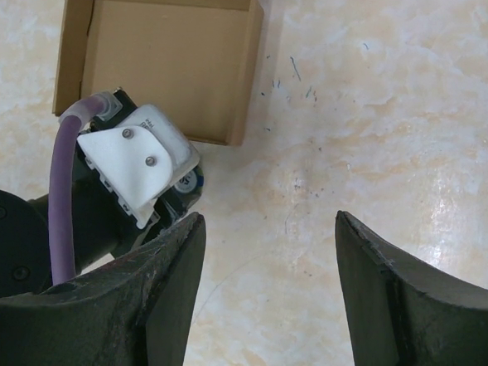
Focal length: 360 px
(1) Compute the distance along the gripper's forward axis from the finger tips to the box at (163, 23).
Solution: about 271 mm
(2) Which way to the box at (163, 23) from the tool tip, left or right?
Solution: left
